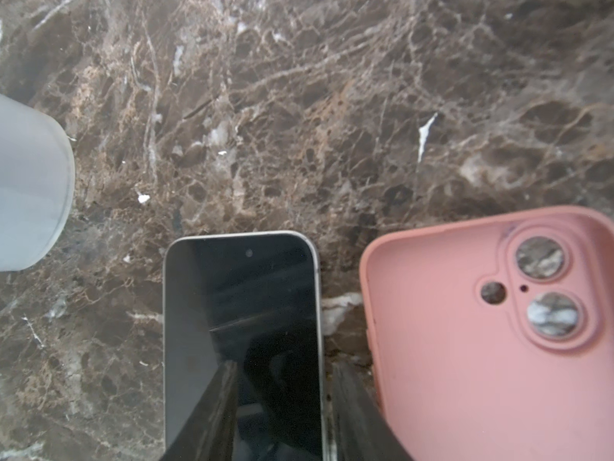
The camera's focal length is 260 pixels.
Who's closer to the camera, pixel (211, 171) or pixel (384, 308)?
Pixel (384, 308)
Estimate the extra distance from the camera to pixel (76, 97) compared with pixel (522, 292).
Approximately 50 mm
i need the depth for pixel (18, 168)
Approximately 115 mm
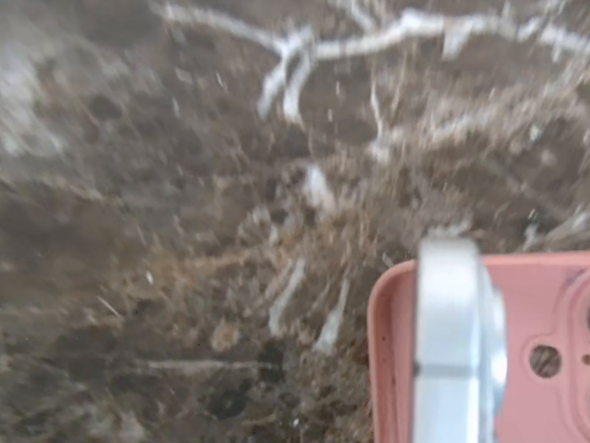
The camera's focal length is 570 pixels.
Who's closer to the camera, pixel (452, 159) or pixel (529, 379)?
Pixel (529, 379)
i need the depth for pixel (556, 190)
Approximately 193 mm
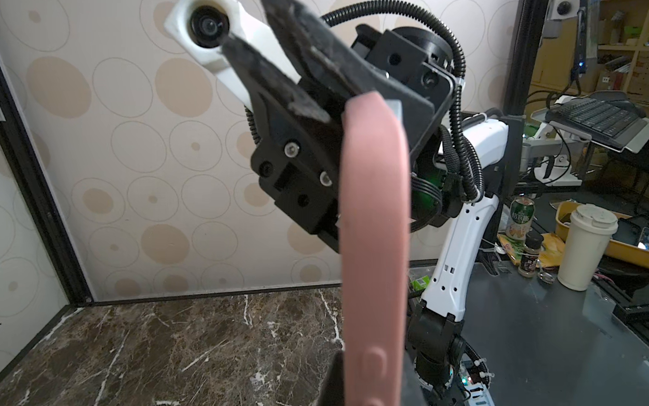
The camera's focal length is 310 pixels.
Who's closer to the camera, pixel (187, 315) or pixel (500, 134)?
Pixel (500, 134)
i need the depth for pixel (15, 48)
Approximately 630 mm
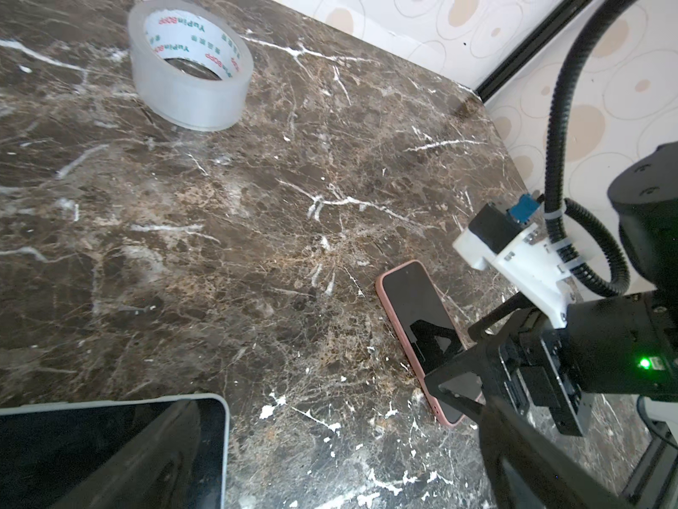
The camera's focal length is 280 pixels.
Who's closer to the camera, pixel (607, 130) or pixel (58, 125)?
Pixel (58, 125)
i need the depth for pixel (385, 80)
Approximately 481 mm
